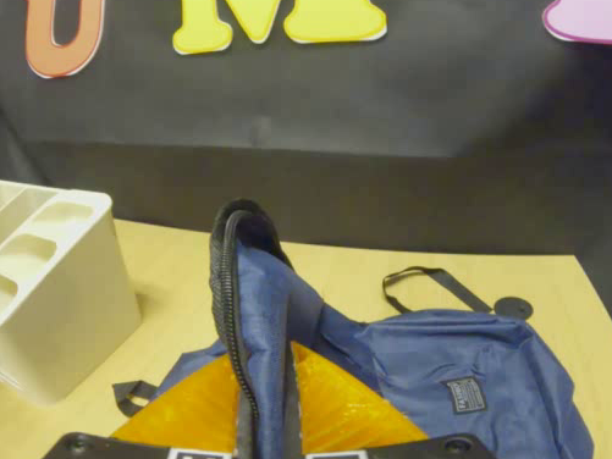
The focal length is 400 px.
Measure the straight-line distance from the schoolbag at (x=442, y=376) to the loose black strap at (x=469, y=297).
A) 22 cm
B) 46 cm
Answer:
A
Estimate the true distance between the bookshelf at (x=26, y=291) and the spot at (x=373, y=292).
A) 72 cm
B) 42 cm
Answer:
B
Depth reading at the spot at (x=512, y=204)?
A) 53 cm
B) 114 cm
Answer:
A
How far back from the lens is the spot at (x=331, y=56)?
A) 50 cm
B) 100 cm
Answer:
A
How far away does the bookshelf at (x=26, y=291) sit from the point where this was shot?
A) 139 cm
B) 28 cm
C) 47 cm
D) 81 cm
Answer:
B
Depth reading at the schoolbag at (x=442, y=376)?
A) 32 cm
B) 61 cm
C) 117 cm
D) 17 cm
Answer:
A
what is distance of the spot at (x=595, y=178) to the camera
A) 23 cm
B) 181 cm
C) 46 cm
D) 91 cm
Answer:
C
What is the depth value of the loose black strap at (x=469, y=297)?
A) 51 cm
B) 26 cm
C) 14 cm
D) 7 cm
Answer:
A
